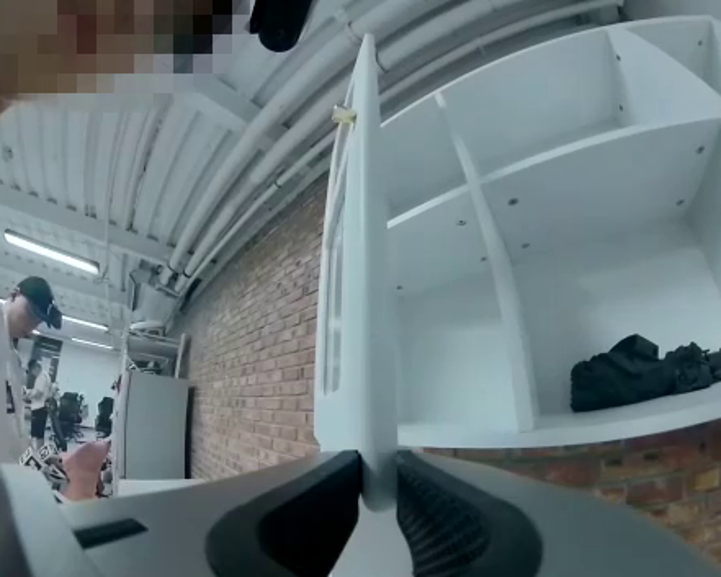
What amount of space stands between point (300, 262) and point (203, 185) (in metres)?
1.339

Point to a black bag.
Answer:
[641, 373]

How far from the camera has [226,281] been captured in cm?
194.0

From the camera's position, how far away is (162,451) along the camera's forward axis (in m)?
1.387

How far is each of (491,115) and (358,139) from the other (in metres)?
0.524

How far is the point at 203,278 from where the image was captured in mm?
2570

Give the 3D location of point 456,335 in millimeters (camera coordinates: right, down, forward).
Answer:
(203, 96, 488)

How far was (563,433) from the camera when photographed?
0.156m

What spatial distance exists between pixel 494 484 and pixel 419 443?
0.193 meters

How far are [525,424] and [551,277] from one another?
1.142ft

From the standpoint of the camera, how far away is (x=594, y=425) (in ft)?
0.473

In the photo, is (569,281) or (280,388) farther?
(280,388)

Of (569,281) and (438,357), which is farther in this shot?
(438,357)

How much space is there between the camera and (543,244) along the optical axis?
40.1 cm

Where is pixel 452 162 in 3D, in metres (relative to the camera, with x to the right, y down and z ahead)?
(0.233, -0.336, 0.605)

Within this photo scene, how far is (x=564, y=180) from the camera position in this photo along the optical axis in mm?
278

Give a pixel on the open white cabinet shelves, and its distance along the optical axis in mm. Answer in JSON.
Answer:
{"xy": [584, 246], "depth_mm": 377}

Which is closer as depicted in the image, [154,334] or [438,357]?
[438,357]

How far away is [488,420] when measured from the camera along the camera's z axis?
1.252ft
